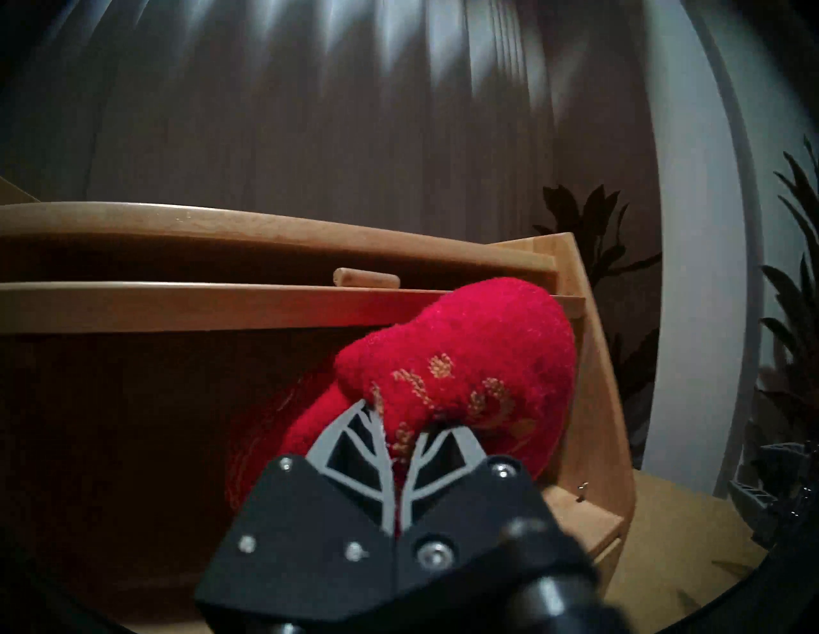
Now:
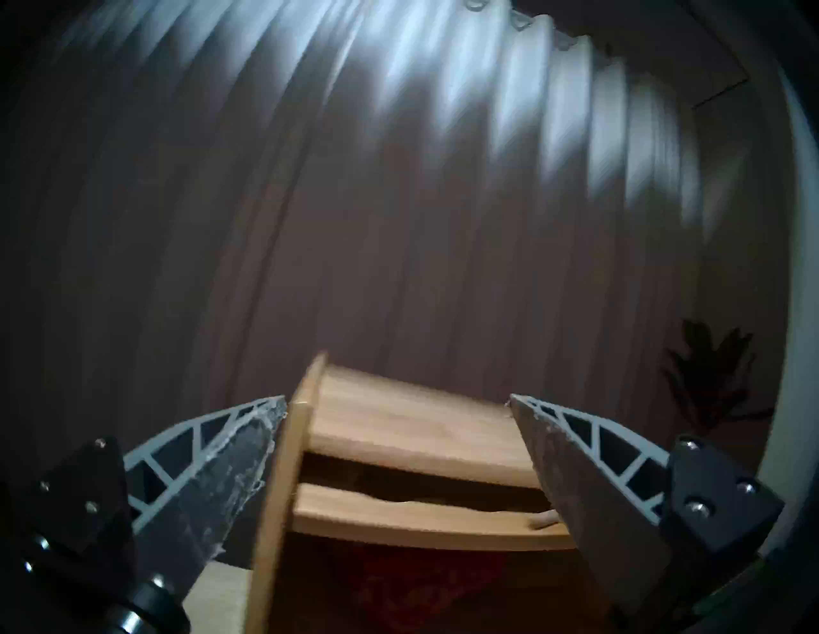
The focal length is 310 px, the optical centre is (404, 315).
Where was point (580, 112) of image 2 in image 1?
[413, 5]
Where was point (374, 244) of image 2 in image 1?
[202, 162]
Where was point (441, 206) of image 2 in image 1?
[274, 108]
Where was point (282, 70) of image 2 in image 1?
[95, 19]
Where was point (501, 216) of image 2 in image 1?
[345, 111]
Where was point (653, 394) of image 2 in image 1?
hidden
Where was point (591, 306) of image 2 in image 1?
[455, 194]
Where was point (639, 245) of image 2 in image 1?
[492, 130]
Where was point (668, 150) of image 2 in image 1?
[510, 37]
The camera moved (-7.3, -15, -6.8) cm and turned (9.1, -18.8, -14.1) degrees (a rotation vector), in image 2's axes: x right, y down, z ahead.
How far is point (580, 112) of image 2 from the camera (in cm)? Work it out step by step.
In image 1: (413, 5)
Lens distortion: too large to triangulate
Depth by eye ~ 130.2 cm
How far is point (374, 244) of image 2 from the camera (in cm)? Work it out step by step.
In image 1: (202, 162)
Lens distortion: too large to triangulate
Depth by eye ~ 110.4 cm
